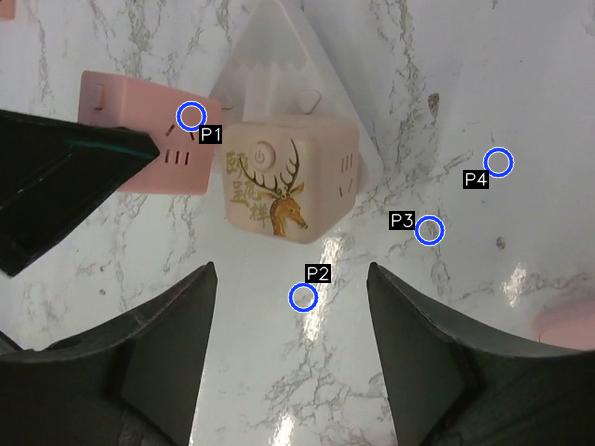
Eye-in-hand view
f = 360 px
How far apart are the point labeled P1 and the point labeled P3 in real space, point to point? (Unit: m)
0.161
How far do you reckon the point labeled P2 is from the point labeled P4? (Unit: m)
0.161
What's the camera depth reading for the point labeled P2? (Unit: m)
0.278
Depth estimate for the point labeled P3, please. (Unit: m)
0.233
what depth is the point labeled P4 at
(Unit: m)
0.213
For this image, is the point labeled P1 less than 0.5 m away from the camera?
Yes
